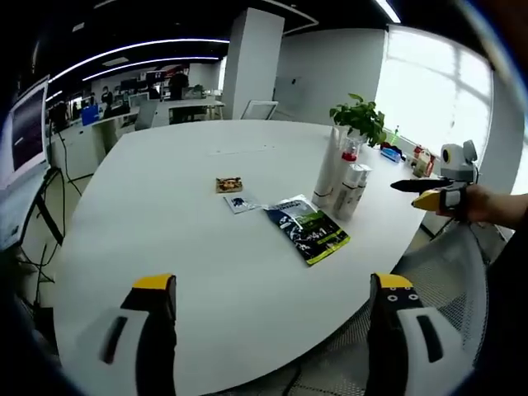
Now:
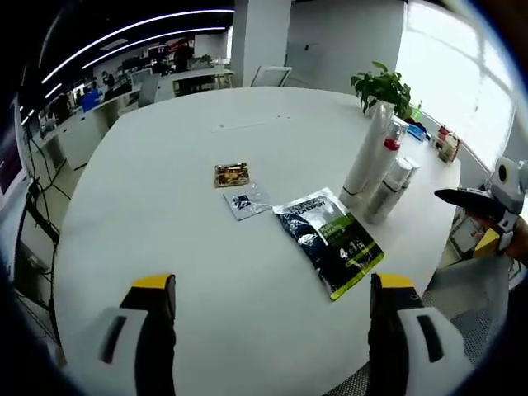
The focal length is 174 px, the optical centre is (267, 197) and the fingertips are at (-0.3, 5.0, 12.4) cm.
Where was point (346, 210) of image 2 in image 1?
[318, 209]
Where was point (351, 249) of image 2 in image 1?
[321, 233]
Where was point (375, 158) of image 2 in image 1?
[335, 168]
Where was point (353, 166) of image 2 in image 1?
[319, 175]
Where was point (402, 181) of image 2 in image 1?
[357, 181]
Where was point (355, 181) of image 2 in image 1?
[322, 185]
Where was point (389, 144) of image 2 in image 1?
[347, 157]
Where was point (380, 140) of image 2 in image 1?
[338, 154]
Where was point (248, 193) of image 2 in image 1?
[242, 197]
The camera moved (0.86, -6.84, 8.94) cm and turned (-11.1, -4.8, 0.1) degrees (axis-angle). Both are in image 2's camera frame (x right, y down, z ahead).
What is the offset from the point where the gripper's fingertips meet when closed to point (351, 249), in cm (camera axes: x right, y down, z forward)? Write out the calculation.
In image 1: (321, 233)
Lens distortion: too large to triangulate
Depth by eye ≈ 22.4 cm
Right of the camera ≈ 12.3 cm
Down from the camera ≈ 7.5 cm
Offset = (right, down, depth) − fingertips = (12.3, 7.5, 22.4) − (-0.3, 5.0, 12.4) = (12.6, 2.5, 10.0) cm
Between the fingers? no
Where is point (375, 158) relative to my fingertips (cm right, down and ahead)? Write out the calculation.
In image 1: (335, 168)
Lens distortion: too large to triangulate
Depth by eye ≈ 21.4 cm
Right of the camera ≈ 15.8 cm
Down from the camera ≈ -5.7 cm
Offset = (right, down, depth) − fingertips = (15.8, -5.7, 21.4) − (-0.3, 5.0, 12.4) = (16.1, -10.7, 9.0) cm
Between the fingers? no
